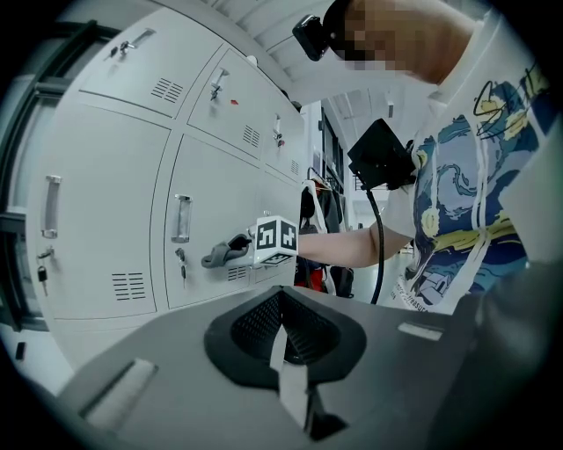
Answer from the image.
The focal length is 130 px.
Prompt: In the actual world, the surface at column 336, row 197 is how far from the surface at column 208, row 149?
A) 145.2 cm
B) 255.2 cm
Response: A

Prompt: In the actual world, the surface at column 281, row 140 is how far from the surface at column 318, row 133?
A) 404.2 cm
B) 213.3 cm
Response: B

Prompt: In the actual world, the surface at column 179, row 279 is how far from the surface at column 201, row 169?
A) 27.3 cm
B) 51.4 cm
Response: A

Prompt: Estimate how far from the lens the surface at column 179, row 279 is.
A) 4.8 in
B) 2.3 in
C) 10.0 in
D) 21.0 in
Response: C

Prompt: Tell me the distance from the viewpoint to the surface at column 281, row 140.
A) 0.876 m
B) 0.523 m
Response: B

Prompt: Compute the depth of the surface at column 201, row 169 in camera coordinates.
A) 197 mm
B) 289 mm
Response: B

